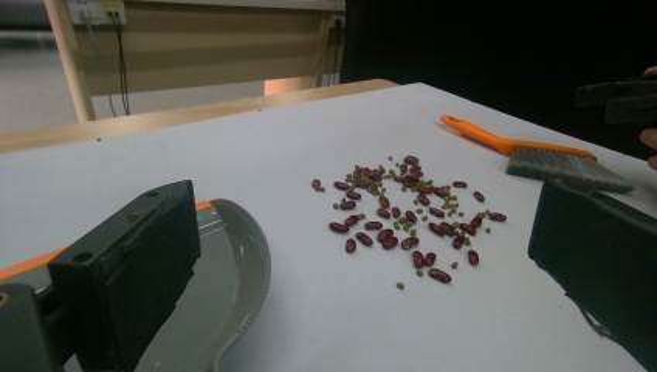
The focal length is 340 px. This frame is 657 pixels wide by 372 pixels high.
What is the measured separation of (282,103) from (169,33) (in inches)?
44.67

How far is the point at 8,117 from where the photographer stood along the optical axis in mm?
1764

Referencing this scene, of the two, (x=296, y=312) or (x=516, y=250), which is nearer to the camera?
(x=296, y=312)

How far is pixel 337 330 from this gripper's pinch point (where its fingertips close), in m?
0.122

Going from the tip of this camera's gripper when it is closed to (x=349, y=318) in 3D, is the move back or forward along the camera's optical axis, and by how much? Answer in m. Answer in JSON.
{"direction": "forward", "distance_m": 0.097}

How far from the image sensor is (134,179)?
0.305 m

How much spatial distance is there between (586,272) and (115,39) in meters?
1.599

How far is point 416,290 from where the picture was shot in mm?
234

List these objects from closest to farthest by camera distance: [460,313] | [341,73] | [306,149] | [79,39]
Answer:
1. [460,313]
2. [306,149]
3. [79,39]
4. [341,73]

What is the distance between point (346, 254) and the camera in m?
0.255

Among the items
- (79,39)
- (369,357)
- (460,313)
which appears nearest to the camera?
(369,357)

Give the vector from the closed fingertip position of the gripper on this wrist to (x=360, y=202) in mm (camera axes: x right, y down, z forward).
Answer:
(20, 13, 206)

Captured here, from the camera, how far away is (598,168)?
16.44 inches

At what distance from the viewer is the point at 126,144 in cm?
35.6

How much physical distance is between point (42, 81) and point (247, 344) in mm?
2877

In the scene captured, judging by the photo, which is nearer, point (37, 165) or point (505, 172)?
point (37, 165)

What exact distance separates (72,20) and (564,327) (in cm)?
158.5

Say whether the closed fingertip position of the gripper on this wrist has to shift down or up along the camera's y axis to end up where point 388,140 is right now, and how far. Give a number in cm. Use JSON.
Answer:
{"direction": "up", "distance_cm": 6.2}

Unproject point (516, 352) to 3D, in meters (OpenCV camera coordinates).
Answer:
(0.114, 0.100, 0.201)

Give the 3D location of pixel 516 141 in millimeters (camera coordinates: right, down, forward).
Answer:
(253, -60, 451)

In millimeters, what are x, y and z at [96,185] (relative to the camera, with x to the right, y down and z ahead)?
(-201, -1, 289)

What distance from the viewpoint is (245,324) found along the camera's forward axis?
169 millimetres

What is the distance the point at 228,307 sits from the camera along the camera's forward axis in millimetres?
199

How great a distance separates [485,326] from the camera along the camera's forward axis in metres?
0.215

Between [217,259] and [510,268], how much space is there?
0.222 m

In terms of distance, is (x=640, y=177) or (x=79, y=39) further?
(x=79, y=39)

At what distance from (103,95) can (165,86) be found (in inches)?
9.64
